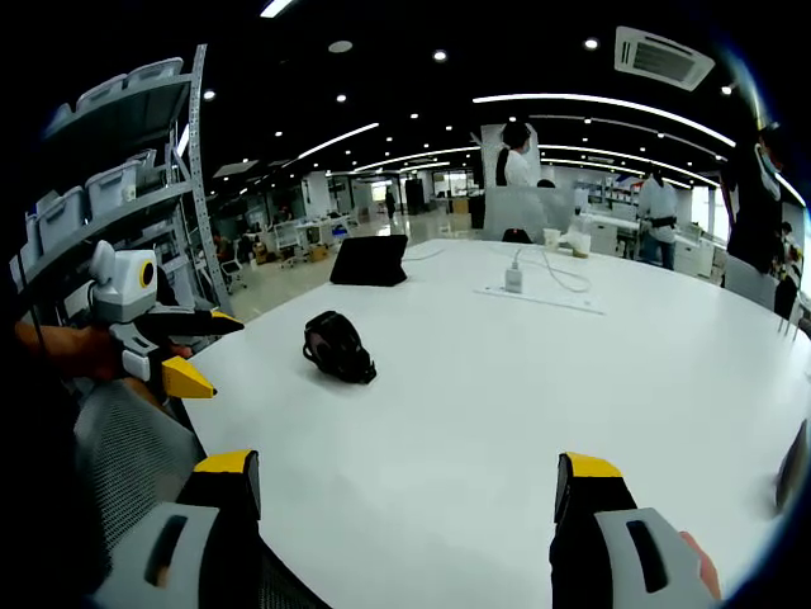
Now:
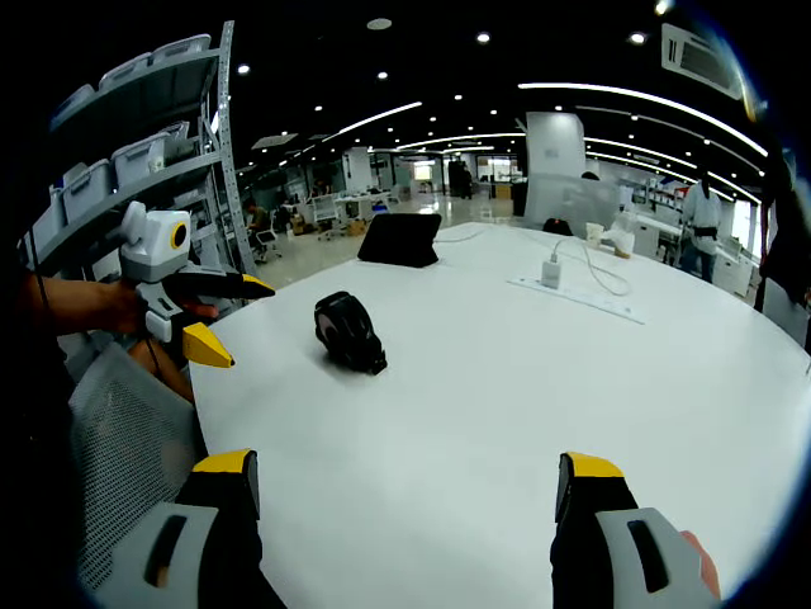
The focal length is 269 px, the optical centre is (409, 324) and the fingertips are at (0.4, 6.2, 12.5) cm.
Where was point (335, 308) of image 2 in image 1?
[326, 326]
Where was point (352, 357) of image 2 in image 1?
[345, 369]
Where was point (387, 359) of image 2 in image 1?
[376, 369]
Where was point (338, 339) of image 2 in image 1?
[331, 354]
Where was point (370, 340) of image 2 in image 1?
[360, 353]
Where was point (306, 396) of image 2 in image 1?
[300, 412]
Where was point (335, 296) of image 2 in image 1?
[324, 315]
